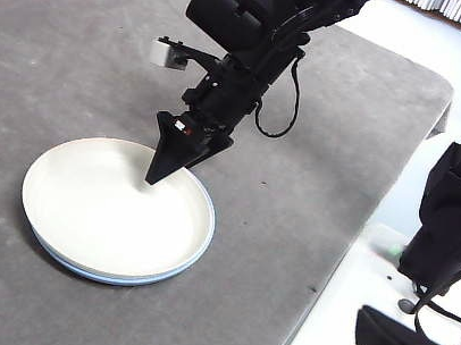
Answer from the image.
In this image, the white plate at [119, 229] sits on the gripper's left.
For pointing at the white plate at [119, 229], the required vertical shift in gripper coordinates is down.
